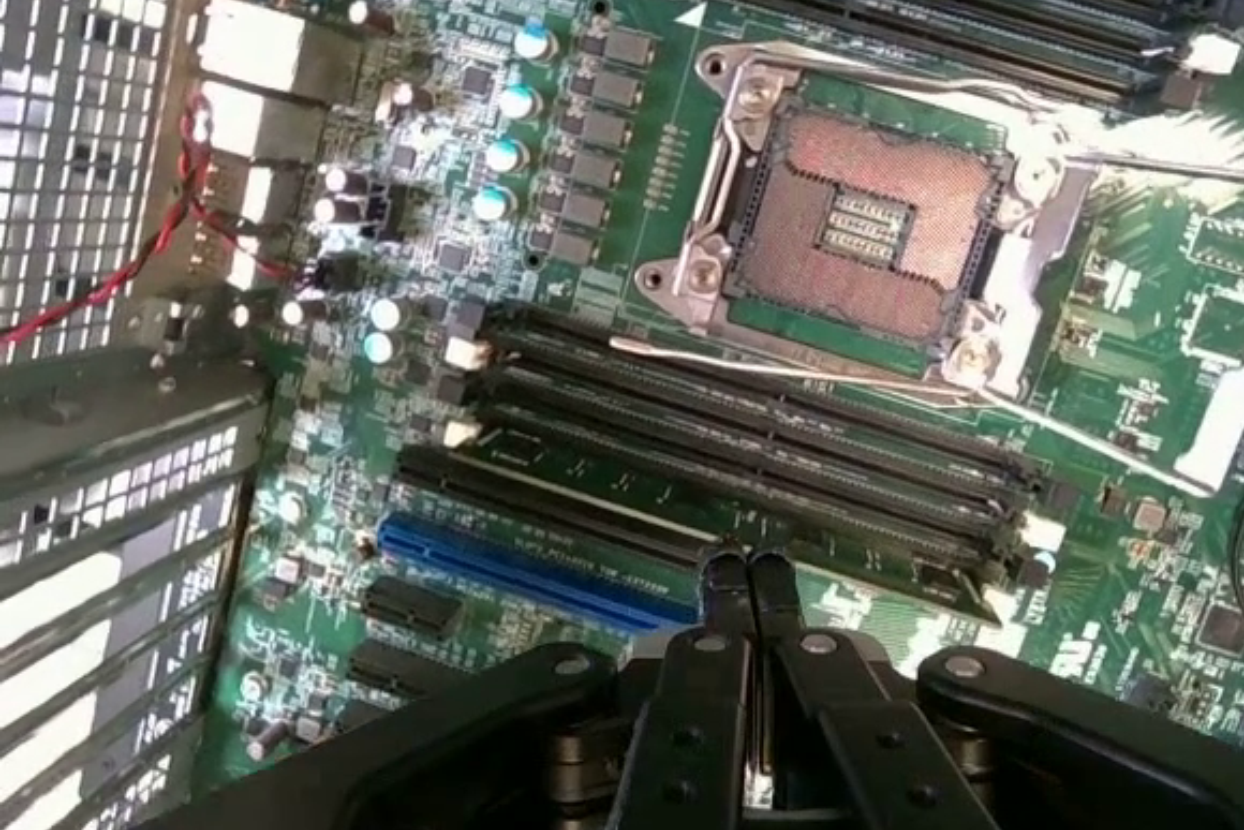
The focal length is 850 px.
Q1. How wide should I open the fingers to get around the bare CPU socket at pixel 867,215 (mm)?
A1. 58 mm

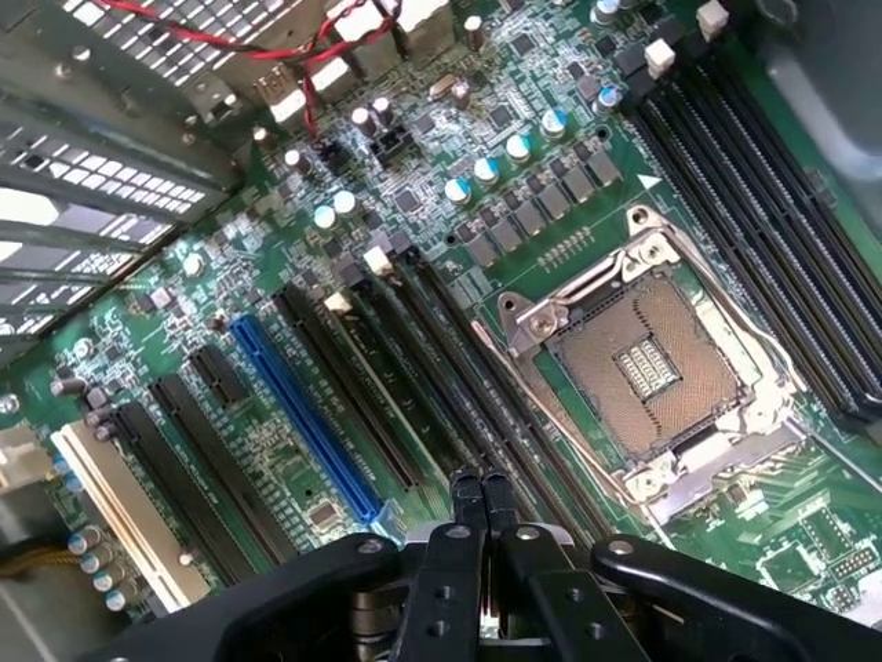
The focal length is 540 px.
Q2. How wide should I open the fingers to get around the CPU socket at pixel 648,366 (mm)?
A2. 77 mm

